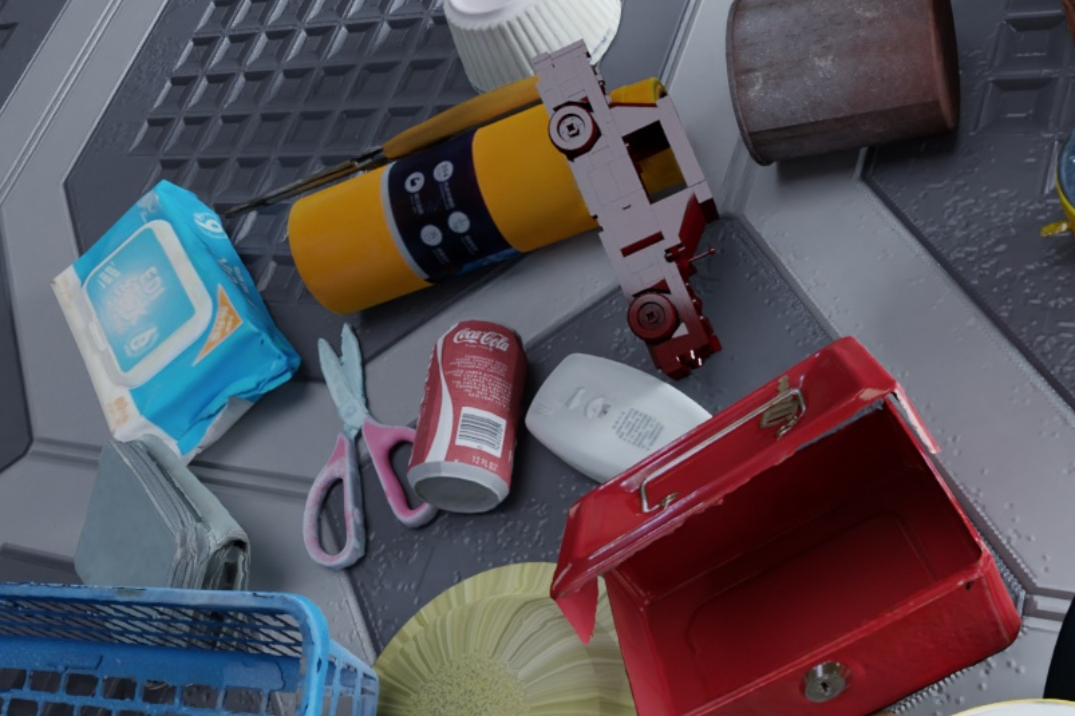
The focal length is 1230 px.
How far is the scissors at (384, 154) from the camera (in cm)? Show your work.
Edge pixels: (221, 212), (537, 87)
Real size parallel to the image plane ≈ 20.8 cm
Size in the image = √((537 - 221)² + (212 - 87)²) = 340 px
Depth = focal length × real size / size in the image = 1230 × 20.8 / 340 = 75.2 cm
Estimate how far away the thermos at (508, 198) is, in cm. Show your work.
Edge pixels: (297, 270), (666, 140)
Real size parallel to the image plane ≈ 22.9 cm
Size in the image = √((666 - 297)² + (270 - 140)²) = 391 px
Depth = focal length × real size / size in the image = 1230 × 22.9 / 391 = 72.0 cm
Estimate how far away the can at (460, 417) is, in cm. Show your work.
Edge pixels: (489, 321), (452, 513)
Real size parallel to the image plane ≈ 10.5 cm
Size in the image = √((489 - 452)² + (513 - 321)²) = 196 px
Depth = focal length × real size / size in the image = 1230 × 10.5 / 196 = 65.9 cm
